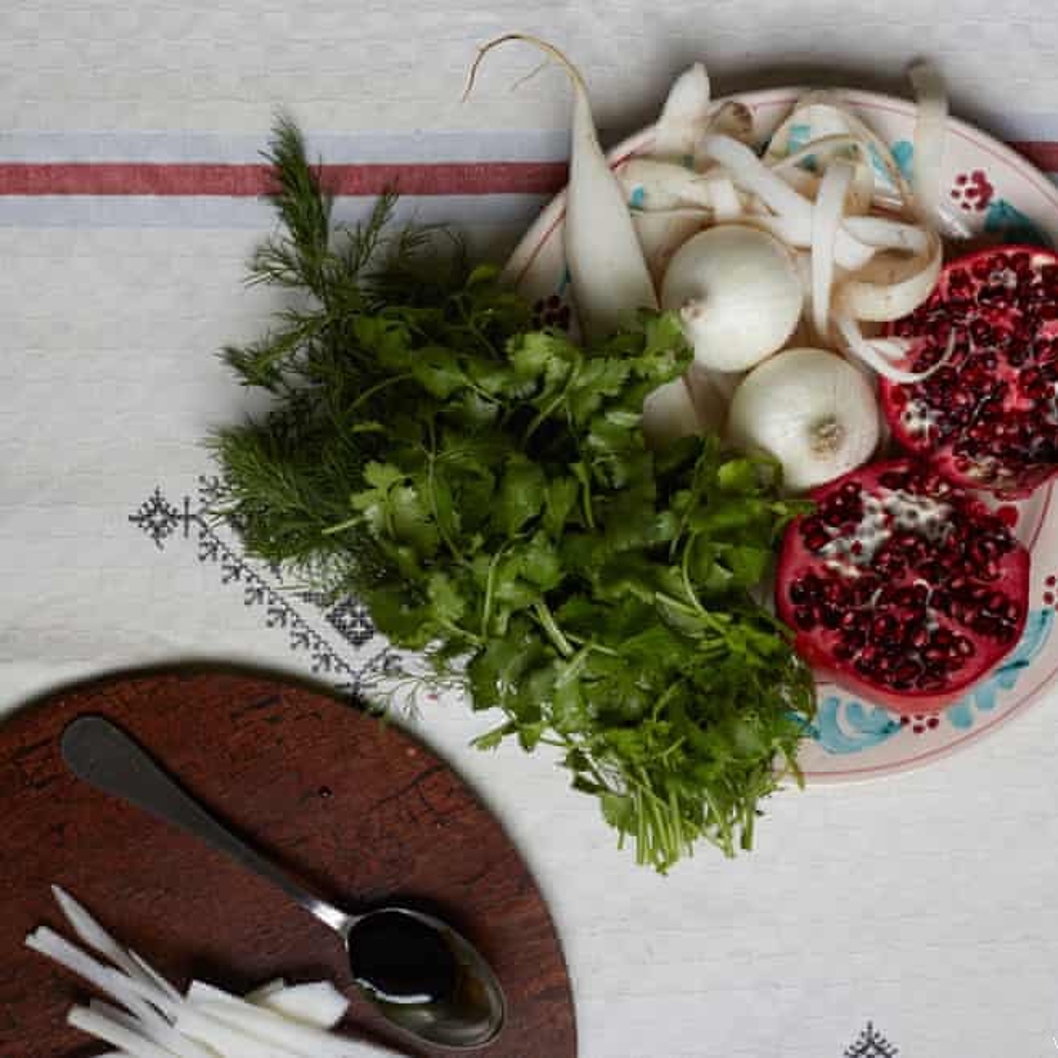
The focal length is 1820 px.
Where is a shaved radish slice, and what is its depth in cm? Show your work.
Position in the image: (825, 240)
Endpoints: (816, 333), (835, 161)
Apparent size = √((835 − 816)² + (333 − 161)²) = 173 px
Real size ≈ 6.3 cm
Distance = focal length × real size / apparent size = 1820 × 6.3 / 173 = 66.3 cm
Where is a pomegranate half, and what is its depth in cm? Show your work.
Position in the image: (902, 586)
Endpoints: (799, 518), (1002, 656)
Apparent size = √((1002 − 799)² + (656 − 518)²) = 245 px
Real size ≈ 8.9 cm
Distance = focal length × real size / apparent size = 1820 × 8.9 / 245 = 66.1 cm
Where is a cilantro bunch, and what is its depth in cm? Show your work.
Position in the image: (520, 516)
Endpoints: (262, 246), (770, 787)
Apparent size = √((770 − 262)² + (787 − 246)²) = 742 px
Real size ≈ 25.2 cm
Distance = focal length × real size / apparent size = 1820 × 25.2 / 742 = 61.8 cm
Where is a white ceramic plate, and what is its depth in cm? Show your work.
Position in the image: (1047, 523)
Endpoints: (864, 94), (1047, 687)
Apparent size = √((1047 − 864)² + (687 − 94)²) = 621 px
Real size ≈ 23.2 cm
Distance = focal length × real size / apparent size = 1820 × 23.2 / 621 = 68.0 cm
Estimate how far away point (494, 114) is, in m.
0.703
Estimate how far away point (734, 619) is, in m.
0.627
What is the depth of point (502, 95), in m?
0.703
